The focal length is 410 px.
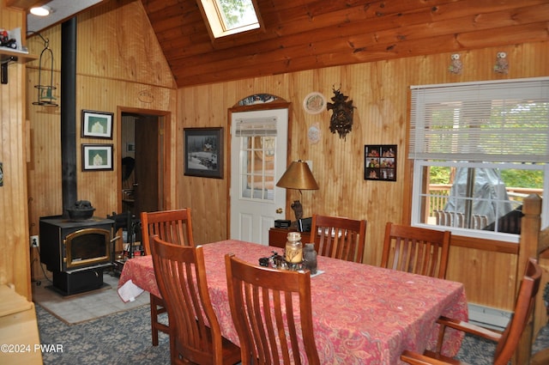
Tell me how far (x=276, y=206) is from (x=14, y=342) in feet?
9.88

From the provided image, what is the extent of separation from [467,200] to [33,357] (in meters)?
3.39

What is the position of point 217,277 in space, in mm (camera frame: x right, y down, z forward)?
(-303, 505, 2174)

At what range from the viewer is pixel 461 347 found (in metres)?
3.02

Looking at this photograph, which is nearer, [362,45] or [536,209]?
[536,209]

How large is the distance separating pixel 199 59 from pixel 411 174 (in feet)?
10.0

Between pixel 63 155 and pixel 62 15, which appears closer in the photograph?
pixel 62 15

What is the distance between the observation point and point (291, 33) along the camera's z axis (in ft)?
13.8

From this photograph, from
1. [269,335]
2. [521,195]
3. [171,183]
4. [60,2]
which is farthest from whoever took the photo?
[171,183]

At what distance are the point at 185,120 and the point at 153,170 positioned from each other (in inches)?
37.6

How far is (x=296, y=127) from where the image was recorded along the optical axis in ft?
15.0

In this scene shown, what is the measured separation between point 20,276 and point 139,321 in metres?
1.01

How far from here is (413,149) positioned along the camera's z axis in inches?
147

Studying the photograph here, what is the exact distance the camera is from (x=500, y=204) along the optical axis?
3.45 metres

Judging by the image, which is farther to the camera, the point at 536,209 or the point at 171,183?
the point at 171,183

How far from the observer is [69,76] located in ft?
13.9

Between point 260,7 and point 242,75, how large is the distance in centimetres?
96

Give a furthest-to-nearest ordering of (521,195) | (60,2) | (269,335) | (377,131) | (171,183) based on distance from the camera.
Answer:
(171,183)
(377,131)
(521,195)
(60,2)
(269,335)

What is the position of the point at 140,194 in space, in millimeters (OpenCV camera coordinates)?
(-2154, 193, 6578)

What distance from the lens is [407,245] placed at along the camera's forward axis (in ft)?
8.45

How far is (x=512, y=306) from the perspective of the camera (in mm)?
3311

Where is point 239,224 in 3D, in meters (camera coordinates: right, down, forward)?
(-0.44, 0.53, 5.15)

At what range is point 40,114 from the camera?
4.49 metres
